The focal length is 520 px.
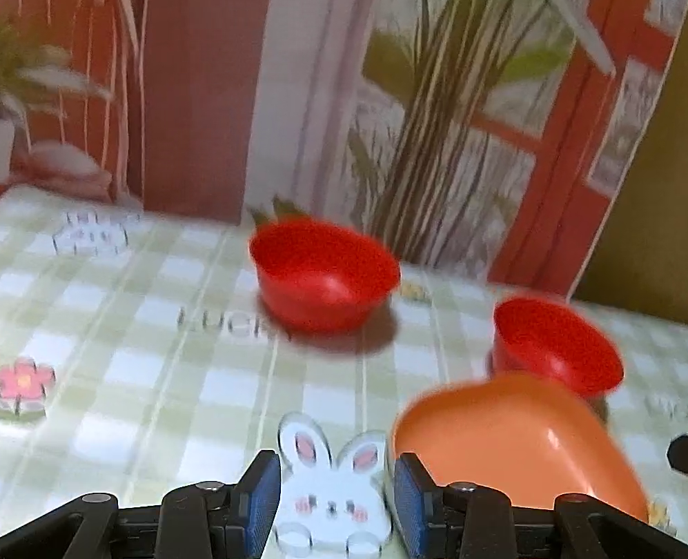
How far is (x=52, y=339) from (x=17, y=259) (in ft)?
0.370

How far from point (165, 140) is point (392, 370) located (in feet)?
0.998

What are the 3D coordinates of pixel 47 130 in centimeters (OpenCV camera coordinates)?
(-29.1, -15.6, 43.9)

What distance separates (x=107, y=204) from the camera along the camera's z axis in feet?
1.664

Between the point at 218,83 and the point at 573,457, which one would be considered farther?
the point at 218,83

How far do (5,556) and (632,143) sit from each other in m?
0.546

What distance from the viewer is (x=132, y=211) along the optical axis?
51.4 cm

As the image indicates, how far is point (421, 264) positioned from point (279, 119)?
21.3 centimetres

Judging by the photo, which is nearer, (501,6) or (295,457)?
(295,457)

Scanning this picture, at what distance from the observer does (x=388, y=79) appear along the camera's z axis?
430 mm

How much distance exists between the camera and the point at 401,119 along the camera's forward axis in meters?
0.451

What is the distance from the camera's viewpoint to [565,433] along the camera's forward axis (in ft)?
0.963

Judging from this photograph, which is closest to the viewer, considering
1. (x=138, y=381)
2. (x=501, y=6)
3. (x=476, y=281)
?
(x=138, y=381)

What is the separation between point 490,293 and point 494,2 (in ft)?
0.895

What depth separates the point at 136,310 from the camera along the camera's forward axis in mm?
348

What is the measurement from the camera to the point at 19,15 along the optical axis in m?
0.349

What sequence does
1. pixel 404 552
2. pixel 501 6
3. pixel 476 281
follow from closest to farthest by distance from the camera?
1. pixel 404 552
2. pixel 501 6
3. pixel 476 281

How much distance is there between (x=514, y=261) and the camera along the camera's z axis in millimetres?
532

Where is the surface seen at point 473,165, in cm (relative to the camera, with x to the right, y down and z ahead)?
(12.3, -11.0, 47.5)

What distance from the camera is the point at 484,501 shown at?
0.089 m

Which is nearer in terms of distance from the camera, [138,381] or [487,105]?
[138,381]

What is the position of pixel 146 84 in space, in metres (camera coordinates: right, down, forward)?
(-0.175, -0.181, 0.421)

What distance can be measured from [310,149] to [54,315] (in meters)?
0.270
